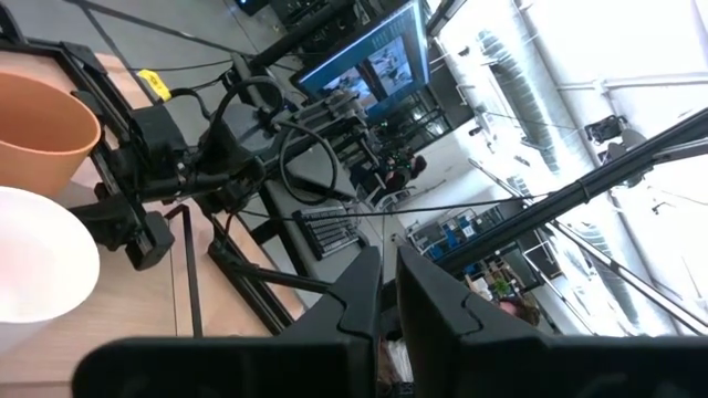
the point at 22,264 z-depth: 20.9 centimeters.
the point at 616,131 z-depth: 365.4 centimeters.
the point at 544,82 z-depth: 432.2 centimeters.
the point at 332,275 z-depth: 104.6 centimeters.
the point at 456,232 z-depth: 503.2 centimeters.
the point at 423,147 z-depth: 509.6 centimeters.
